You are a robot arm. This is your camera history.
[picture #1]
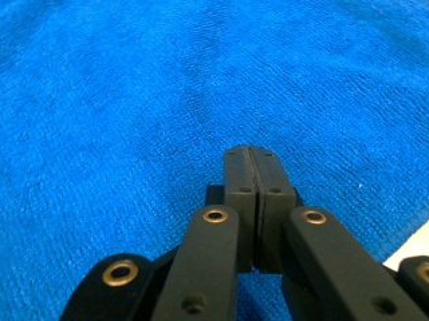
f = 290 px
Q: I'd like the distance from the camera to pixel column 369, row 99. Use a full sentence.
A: Seen from the camera, pixel column 369, row 99 lies at a depth of 13.6cm.
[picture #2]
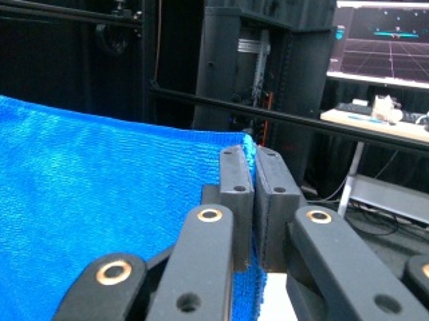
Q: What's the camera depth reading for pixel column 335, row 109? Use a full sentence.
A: Seen from the camera, pixel column 335, row 109 lies at a depth of 133.8cm.
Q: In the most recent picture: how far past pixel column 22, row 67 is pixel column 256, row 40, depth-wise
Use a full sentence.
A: The depth offset of pixel column 256, row 40 relative to pixel column 22, row 67 is 78.5cm.
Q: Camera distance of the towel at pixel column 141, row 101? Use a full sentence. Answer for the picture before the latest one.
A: The estimated depth of the towel at pixel column 141, row 101 from the camera is 16.4cm.
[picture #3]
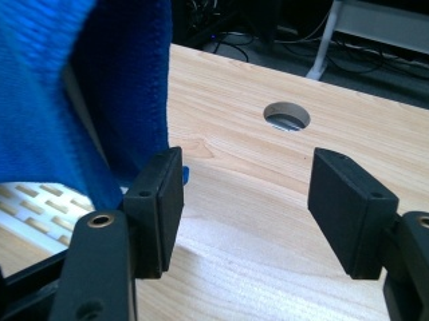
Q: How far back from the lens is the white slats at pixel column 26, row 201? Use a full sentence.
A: Seen from the camera, the white slats at pixel column 26, row 201 lie at a depth of 22.0cm.
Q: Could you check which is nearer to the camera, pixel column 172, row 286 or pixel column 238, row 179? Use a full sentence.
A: Looking at pixel column 172, row 286 and pixel column 238, row 179, the camera sits closer to pixel column 172, row 286.
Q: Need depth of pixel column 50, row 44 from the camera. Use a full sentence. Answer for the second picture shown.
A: The distance from the camera to pixel column 50, row 44 is 120.8cm.
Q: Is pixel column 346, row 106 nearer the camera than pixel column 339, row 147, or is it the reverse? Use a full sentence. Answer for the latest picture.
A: Measured from the camera, the closer of pixel column 346, row 106 and pixel column 339, row 147 is pixel column 339, row 147.
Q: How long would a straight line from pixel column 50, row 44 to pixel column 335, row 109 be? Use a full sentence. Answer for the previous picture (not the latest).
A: Pixel column 50, row 44 and pixel column 335, row 109 sit about 126.8cm from each other.
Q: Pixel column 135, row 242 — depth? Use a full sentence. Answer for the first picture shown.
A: In camera coordinates, pixel column 135, row 242 has a depth of 11.6cm.
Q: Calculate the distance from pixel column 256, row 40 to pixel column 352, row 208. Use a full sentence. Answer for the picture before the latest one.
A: The real-world distance between pixel column 256, row 40 and pixel column 352, row 208 is approximately 131.7cm.
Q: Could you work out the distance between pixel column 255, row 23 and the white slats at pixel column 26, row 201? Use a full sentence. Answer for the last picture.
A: The estimated distance from the white slats at pixel column 26, row 201 to pixel column 255, row 23 is 164.0cm.
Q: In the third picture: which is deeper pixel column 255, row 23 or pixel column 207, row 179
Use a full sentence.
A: Out of pixel column 255, row 23 and pixel column 207, row 179, the one further from the camera is pixel column 255, row 23.
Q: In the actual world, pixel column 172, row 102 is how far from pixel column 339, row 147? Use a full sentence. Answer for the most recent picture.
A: The distance separating pixel column 172, row 102 and pixel column 339, row 147 is roughly 18.2cm.
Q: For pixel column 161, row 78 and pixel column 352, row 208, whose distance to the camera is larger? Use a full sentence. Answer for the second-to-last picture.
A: Of the pair pixel column 161, row 78 and pixel column 352, row 208, the one farther out is pixel column 352, row 208.
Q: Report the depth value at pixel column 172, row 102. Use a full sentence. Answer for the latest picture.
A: By my estimate, pixel column 172, row 102 is 32.5cm from the camera.
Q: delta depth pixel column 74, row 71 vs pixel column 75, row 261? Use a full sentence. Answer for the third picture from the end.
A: The depth offset of pixel column 74, row 71 relative to pixel column 75, row 261 is 6.6cm.
